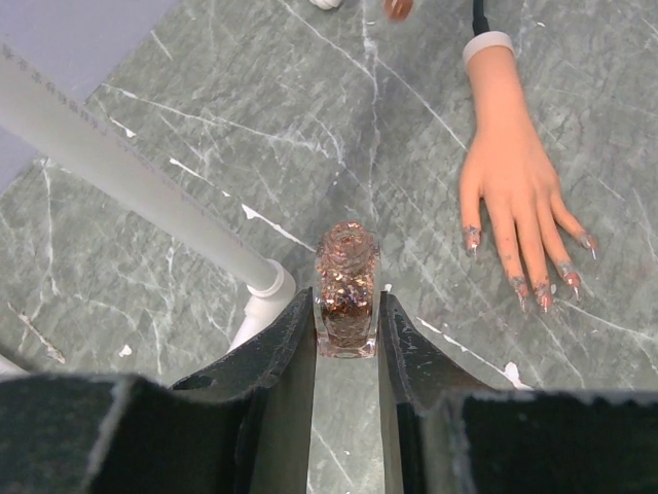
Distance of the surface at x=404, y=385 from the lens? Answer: Estimated at 8.5 centimeters.
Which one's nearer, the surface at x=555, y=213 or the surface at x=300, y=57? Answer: Pretty sure it's the surface at x=555, y=213.
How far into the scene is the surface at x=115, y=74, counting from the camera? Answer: 57.7 centimeters, roughly.
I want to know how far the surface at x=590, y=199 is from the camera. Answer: It's about 38.1 centimeters away.
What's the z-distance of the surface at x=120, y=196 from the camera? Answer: The surface at x=120, y=196 sits about 22.0 centimeters away.
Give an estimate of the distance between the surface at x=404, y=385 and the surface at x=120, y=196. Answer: Just about 18.3 centimeters.
